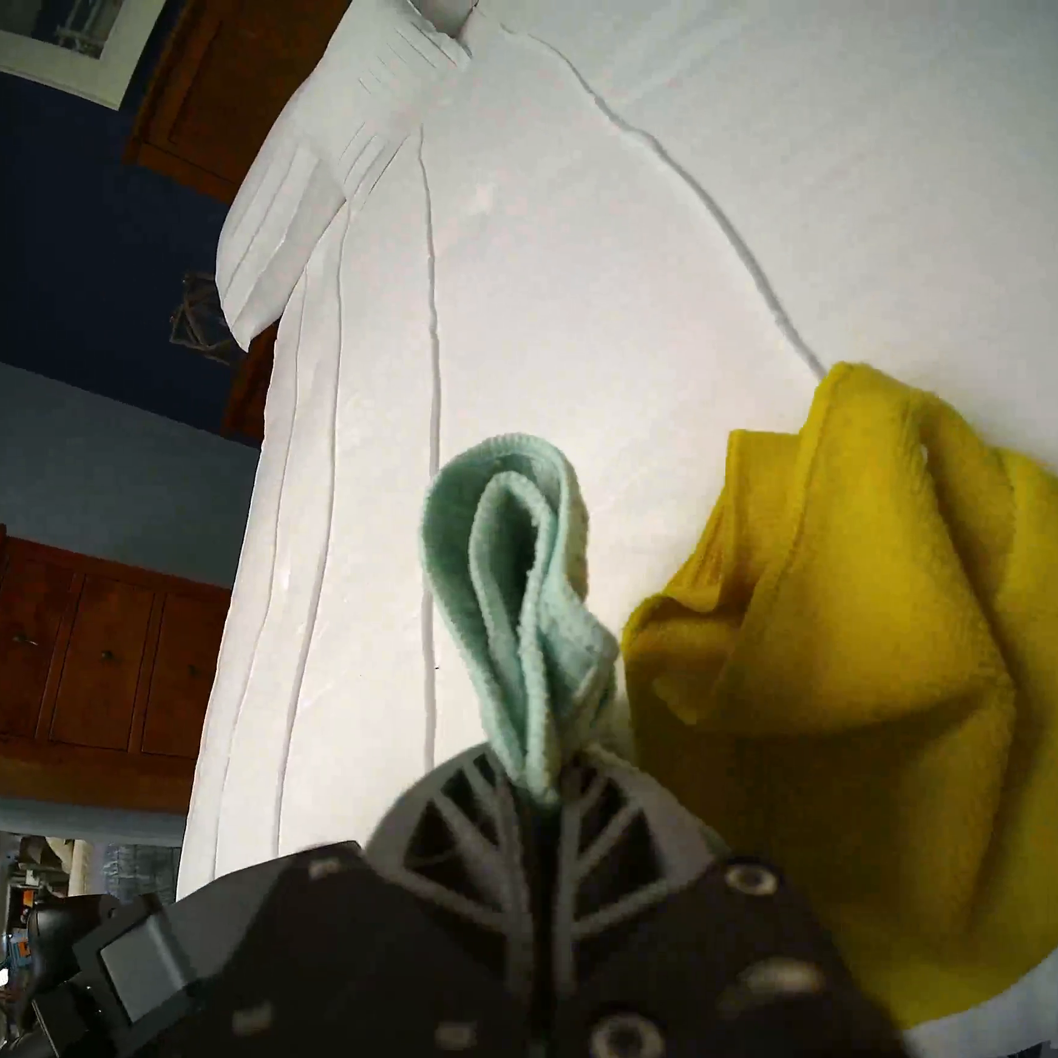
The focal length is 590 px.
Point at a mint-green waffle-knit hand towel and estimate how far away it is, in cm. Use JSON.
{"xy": [505, 524], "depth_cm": 11.6}
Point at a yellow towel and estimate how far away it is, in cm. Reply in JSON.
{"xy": [932, 671], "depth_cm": 11.7}
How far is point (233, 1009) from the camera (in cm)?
5.3
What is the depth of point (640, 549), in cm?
24.4
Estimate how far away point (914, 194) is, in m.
0.184
